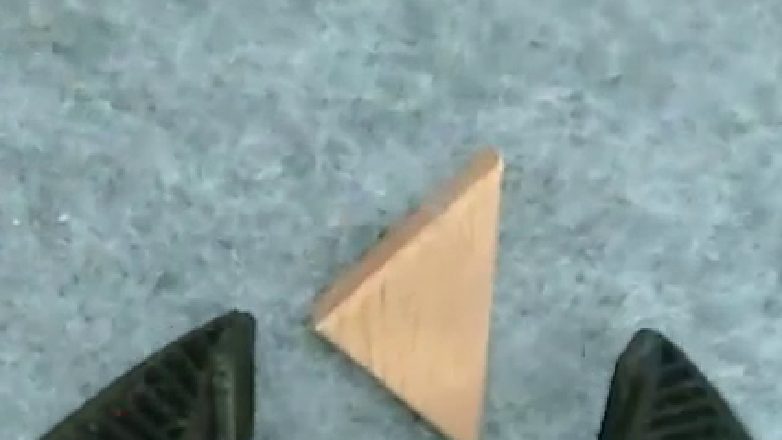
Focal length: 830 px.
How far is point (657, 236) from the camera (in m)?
0.121
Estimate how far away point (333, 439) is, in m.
0.134
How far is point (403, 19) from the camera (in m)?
0.110
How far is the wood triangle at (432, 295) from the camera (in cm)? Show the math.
Actual size ≈ 2.4 cm
Edges: (327, 287), (492, 301)
Size in pixels = √((492 - 327)² + (301 - 287)²) = 166 px
Depth = focal length × actual size / size in pixels = 830 × 2.4 / 166 = 12.0 cm
